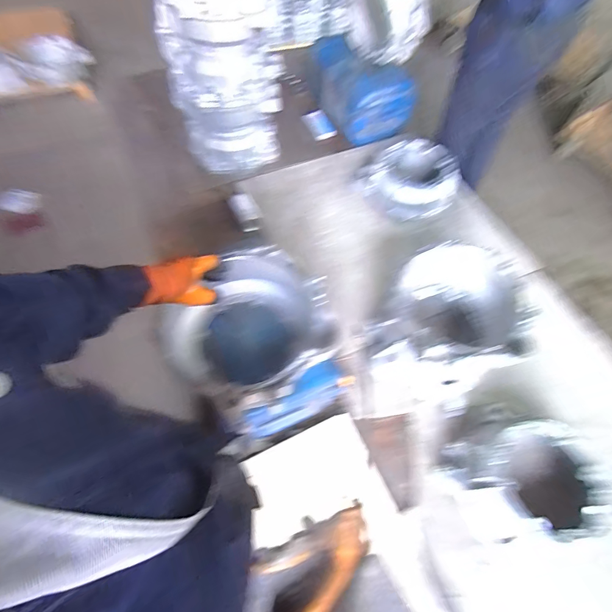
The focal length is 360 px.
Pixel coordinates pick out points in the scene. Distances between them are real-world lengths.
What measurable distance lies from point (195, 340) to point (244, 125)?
0.904 meters

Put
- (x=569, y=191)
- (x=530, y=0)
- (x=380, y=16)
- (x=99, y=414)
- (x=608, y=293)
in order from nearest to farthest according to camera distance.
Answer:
(x=99, y=414), (x=530, y=0), (x=380, y=16), (x=608, y=293), (x=569, y=191)

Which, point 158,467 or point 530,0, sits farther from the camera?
point 530,0

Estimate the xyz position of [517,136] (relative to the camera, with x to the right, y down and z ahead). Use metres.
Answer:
(1.201, -0.962, 2.031)

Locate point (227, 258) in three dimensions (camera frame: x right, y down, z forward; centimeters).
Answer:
(-17.0, -10.4, 77.6)

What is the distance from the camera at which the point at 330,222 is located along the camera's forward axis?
1277mm

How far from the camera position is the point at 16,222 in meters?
1.836

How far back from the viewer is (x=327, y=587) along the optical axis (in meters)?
0.351

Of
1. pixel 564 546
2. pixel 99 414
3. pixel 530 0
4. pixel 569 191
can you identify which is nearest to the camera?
pixel 99 414

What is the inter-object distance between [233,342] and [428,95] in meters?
2.160

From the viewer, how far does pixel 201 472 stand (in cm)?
29.6

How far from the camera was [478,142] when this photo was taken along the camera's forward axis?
1.437 metres

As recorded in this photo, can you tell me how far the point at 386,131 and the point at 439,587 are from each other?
5.090 ft

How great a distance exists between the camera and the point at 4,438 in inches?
7.98

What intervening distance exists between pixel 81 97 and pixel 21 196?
2.786ft

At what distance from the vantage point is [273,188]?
53.01 inches

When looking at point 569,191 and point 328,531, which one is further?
point 569,191

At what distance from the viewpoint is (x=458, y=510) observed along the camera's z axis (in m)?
0.815

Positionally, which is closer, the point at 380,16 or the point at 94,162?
the point at 380,16

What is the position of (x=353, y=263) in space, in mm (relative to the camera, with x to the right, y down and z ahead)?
(157, -139, 1174)

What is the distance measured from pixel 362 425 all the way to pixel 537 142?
1.995m

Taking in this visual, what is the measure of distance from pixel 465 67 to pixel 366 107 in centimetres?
35.6

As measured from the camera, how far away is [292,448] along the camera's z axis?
87.9cm
